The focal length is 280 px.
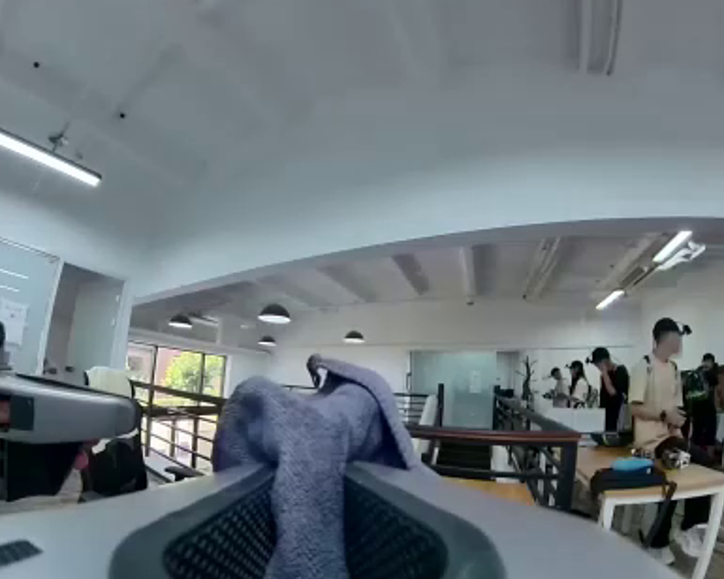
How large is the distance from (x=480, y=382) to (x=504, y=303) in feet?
6.130

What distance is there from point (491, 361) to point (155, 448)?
21.687 feet

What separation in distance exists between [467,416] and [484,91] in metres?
6.189

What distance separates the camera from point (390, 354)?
6654mm

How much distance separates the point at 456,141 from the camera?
1.984 meters

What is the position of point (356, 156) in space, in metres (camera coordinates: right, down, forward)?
(-0.026, -1.103, 2.284)

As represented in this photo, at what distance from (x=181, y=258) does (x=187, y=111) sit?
5.262ft

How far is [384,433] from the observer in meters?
0.117

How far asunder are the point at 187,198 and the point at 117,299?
1.644 m

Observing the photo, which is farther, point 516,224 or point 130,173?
point 130,173

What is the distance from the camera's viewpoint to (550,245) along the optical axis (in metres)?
4.200

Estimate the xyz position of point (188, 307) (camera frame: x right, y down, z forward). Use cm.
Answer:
(-381.9, 33.8, 554.4)

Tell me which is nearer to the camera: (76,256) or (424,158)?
(424,158)

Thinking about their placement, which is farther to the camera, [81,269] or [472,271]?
[472,271]

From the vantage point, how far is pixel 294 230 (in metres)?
2.263

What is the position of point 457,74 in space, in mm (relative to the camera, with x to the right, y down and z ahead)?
(847, -1804, 2113)

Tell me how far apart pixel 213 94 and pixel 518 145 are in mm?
2606

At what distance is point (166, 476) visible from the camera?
1983 mm

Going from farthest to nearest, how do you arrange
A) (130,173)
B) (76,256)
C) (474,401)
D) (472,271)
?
1. (474,401)
2. (472,271)
3. (130,173)
4. (76,256)

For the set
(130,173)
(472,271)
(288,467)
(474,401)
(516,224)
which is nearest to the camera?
(288,467)

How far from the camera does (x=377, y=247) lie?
1.952 m

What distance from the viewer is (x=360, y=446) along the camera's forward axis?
10.5cm

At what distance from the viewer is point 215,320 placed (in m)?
5.877
